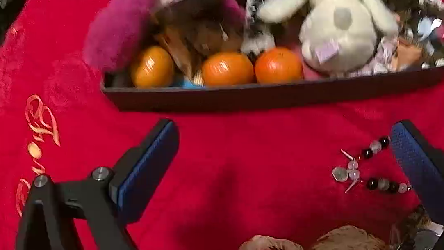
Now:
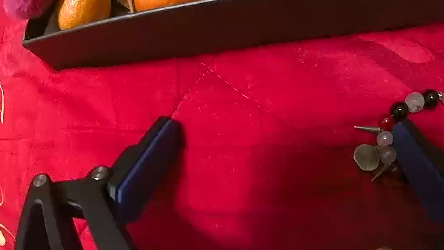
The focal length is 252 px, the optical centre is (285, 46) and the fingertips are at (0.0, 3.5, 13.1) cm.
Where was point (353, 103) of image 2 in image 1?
[335, 145]
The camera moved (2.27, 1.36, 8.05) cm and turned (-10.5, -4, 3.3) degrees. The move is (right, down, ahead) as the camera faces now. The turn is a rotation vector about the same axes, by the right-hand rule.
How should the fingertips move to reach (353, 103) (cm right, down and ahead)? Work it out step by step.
In image 1: (335, 145)
Lens distortion: too large to triangulate
Depth by eye ≈ 10.9 cm
Right of the camera ≈ 3.1 cm
Down from the camera ≈ 2.6 cm
Offset = (right, down, depth) − fingertips = (3.1, 2.6, 10.9) − (0.0, 3.5, 13.1) = (3.1, -0.9, -2.2) cm
Would closing now pinch that exact spot? maybe
